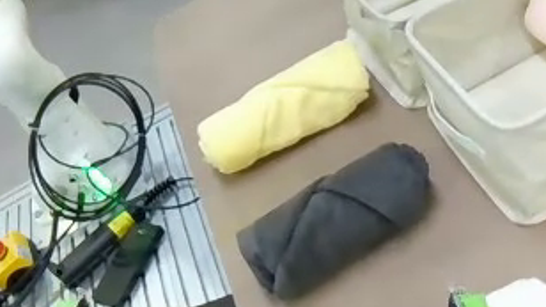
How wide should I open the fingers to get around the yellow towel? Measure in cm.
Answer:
8.3 centimeters
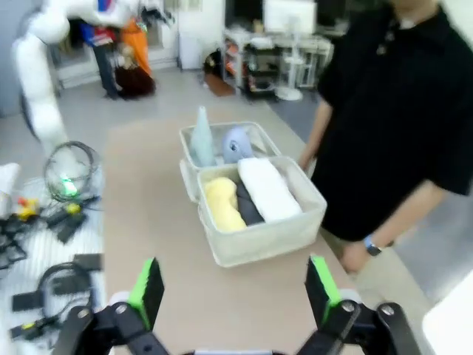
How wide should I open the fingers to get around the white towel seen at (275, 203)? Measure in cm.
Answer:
9.8 centimeters
